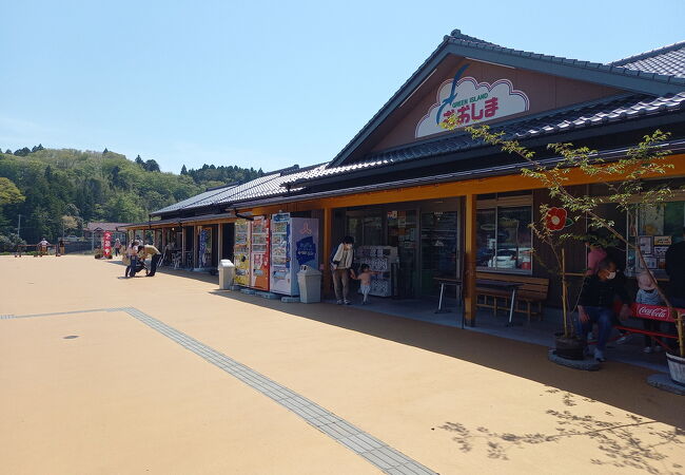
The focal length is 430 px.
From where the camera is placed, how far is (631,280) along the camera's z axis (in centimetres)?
738

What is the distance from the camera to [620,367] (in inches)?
216

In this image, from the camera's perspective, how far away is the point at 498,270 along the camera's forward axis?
9492mm

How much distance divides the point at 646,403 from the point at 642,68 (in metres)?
7.00

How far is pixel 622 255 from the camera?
748 centimetres

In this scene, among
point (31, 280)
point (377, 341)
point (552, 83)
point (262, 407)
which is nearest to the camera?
point (262, 407)

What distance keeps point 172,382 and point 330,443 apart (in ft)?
7.77

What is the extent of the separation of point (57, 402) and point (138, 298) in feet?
26.6

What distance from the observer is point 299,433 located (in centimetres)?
363

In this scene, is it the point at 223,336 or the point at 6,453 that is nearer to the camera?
the point at 6,453

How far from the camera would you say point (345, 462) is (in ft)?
10.3

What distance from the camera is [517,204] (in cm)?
913

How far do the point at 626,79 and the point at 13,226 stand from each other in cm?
7894

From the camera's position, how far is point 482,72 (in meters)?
9.62

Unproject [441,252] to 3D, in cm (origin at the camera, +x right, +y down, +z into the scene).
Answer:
(258, 40, 1130)

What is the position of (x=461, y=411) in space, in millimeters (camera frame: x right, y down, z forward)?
(1137, 1662, 4133)

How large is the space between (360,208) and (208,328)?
22.0 feet

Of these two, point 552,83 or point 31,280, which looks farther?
point 31,280

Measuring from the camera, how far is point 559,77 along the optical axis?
326 inches

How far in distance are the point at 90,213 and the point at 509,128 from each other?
84151 millimetres

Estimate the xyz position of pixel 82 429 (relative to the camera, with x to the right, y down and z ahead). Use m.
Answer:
(-2.23, 1.64, 3.69)

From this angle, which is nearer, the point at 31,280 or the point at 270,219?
the point at 270,219

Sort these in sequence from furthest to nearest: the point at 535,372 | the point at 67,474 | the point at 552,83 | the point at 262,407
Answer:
the point at 552,83 → the point at 535,372 → the point at 262,407 → the point at 67,474
